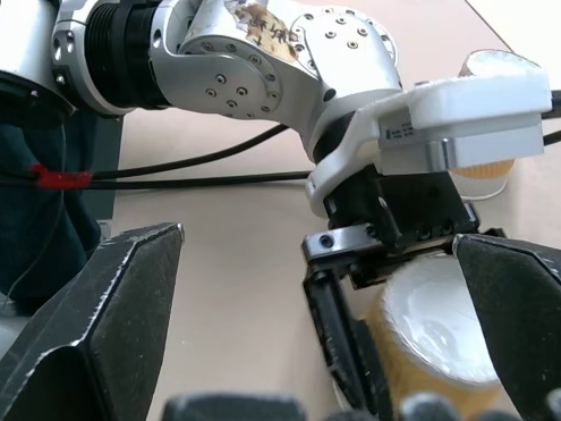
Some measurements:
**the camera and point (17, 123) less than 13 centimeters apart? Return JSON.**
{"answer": false}

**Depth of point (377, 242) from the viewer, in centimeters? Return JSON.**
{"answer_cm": 17.5}

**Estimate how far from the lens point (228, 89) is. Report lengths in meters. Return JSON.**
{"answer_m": 0.231}

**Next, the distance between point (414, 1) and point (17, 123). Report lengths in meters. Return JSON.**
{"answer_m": 0.471}

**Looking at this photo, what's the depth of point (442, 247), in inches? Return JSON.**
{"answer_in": 7.4}

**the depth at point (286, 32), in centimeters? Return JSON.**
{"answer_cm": 21.9}

